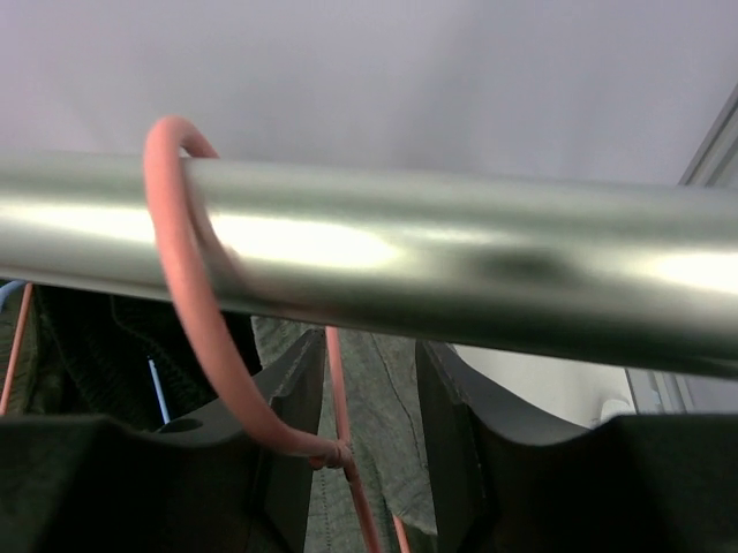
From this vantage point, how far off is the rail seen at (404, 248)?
approximately 2.0 in

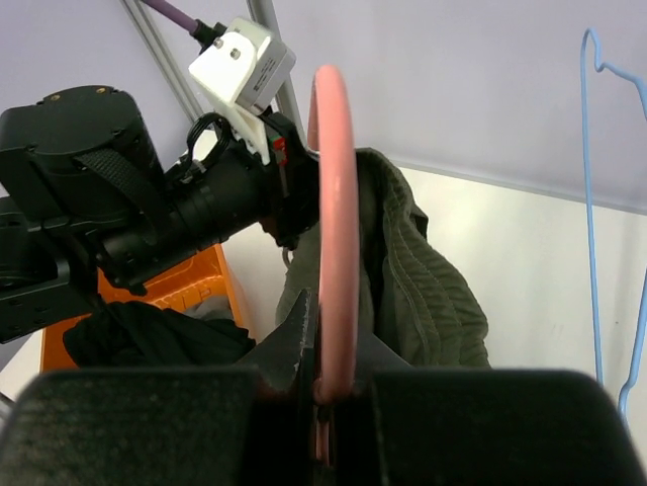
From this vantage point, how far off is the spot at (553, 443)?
approximately 1.2 in

